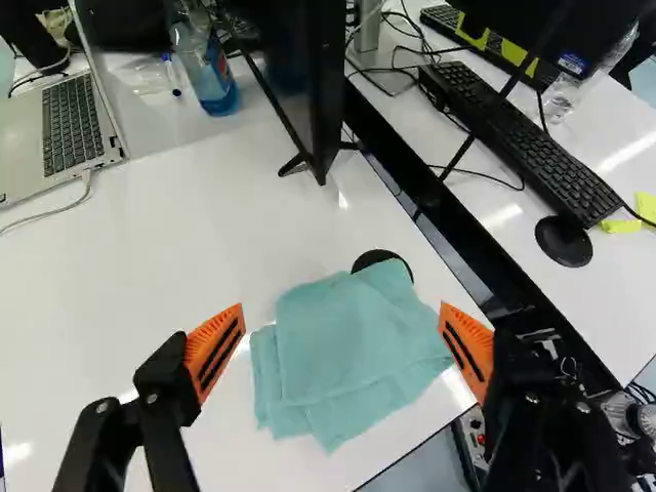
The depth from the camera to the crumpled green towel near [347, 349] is 27.9 centimeters.
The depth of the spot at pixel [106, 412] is 9.8 centimeters.
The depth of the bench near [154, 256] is 35.5 centimeters.
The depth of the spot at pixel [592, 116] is 50.1 centimeters.
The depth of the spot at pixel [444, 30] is 59.9 centimeters.
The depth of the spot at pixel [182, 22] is 36.3 centimeters.
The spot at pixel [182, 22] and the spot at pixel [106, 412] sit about 51.9 centimeters from each other.
